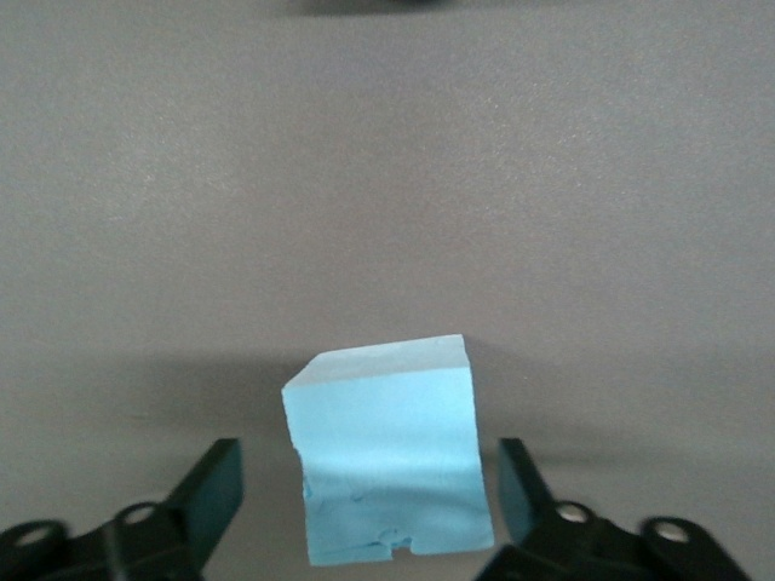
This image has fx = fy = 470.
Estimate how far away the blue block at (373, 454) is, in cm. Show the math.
Real span ≈ 5.2 cm
Endpoints: (303, 464), (476, 440)
Apparent span = √((476 - 303)² + (464 - 440)²) = 175 px
Depth = focal length × real span / apparent span = 470 × 5.2 / 175 = 14.0 cm
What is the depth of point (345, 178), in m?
0.204
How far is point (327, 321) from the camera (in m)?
0.208
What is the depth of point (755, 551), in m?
0.204
